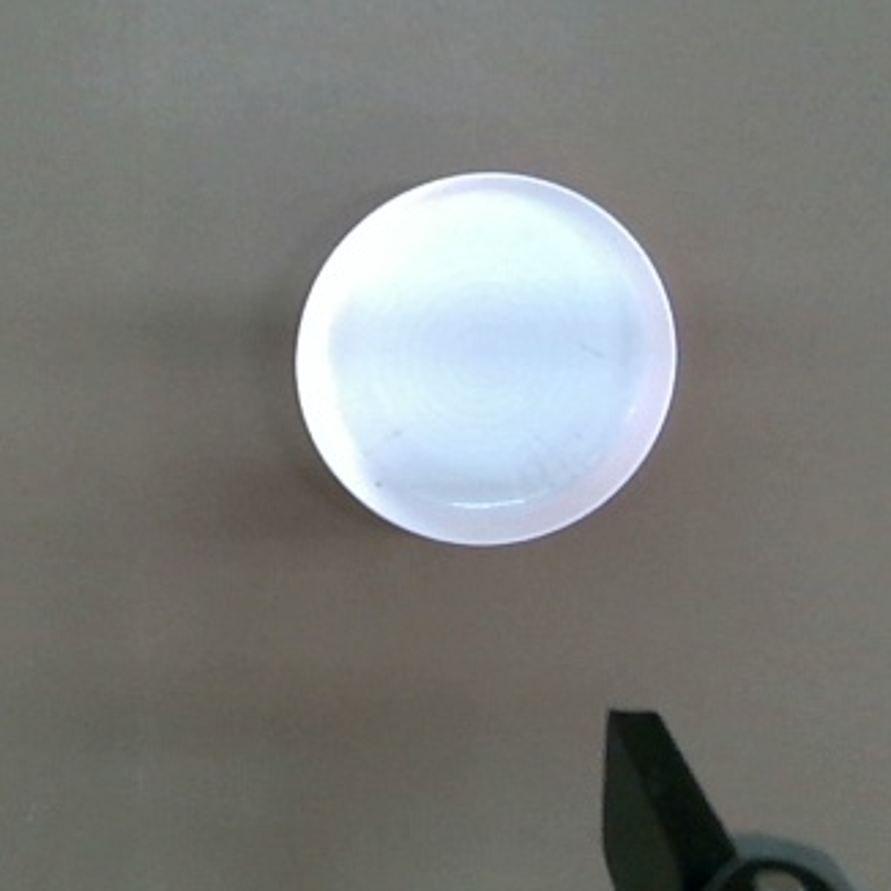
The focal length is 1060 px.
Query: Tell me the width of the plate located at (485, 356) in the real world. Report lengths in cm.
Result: It measures about 18.5 cm.
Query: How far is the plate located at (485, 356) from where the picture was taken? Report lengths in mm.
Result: It's 532 mm away.
